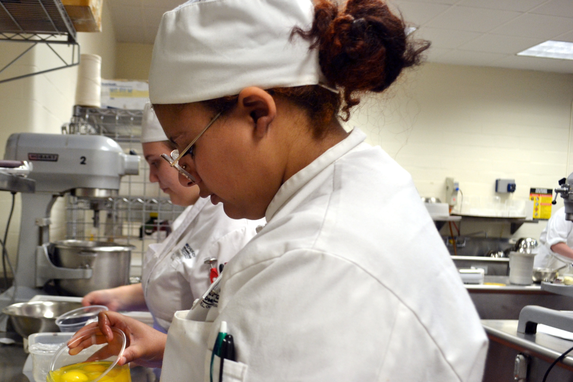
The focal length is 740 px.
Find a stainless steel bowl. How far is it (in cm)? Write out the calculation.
Pixel: (95, 259)
Edges: (52, 261), (129, 267)
Apparent span = sqrt((129 - 52)^2 + (267 - 261)^2) = 77 px
True span: about 27.1 cm
Depth = focal length * true span / apparent span = 740 * 27.1 / 77 = 260.4 cm
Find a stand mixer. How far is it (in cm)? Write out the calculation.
Pixel: (53, 182)
Edges: (2, 330), (86, 136)
Apparent span = sqrt((86 - 2)^2 + (330 - 136)^2) = 211 px
True span: about 72.8 cm
Depth = focal length * true span / apparent span = 740 * 72.8 / 211 = 255.3 cm
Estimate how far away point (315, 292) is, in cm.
106.3
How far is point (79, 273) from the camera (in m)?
2.54
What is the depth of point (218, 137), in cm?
121.4
